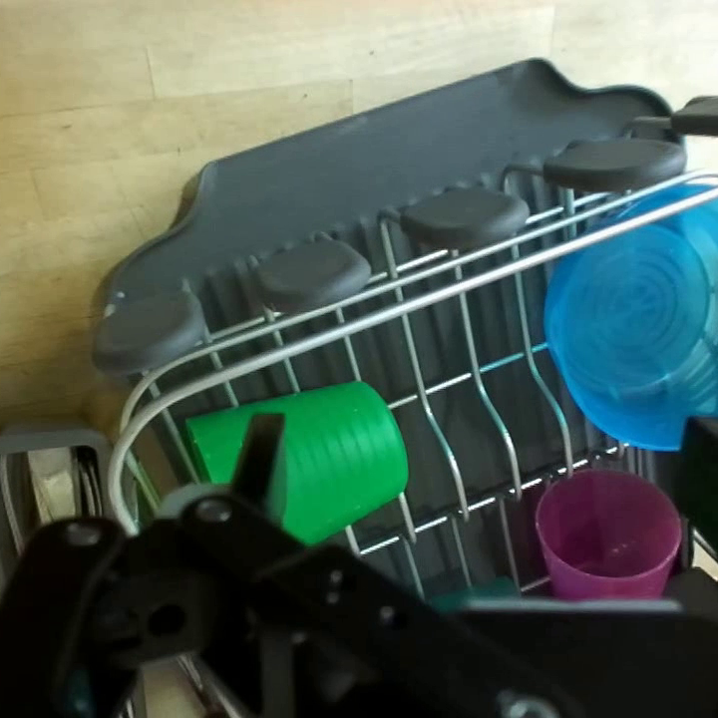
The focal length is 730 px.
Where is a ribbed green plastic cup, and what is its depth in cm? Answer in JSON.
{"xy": [342, 440], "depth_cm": 31.2}
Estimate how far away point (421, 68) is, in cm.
34.9
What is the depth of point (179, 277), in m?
0.348
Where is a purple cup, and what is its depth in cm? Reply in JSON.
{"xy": [608, 522], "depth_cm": 43.6}
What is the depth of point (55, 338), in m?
0.364
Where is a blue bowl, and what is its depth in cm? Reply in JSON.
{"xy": [679, 300], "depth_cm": 38.0}
